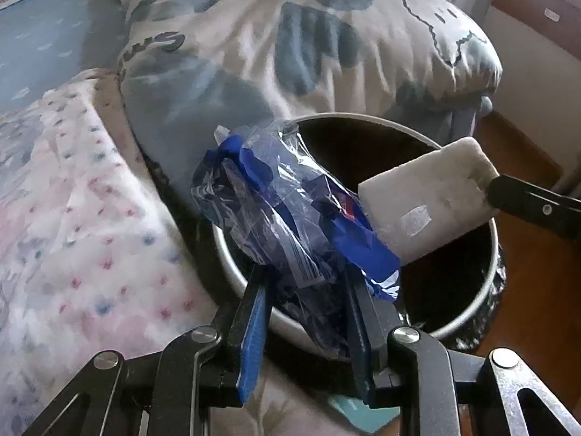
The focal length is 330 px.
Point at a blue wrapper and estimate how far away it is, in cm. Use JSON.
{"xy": [260, 187], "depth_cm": 11.1}
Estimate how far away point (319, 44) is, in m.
0.363
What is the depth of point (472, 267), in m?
0.212
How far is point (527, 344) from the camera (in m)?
0.768
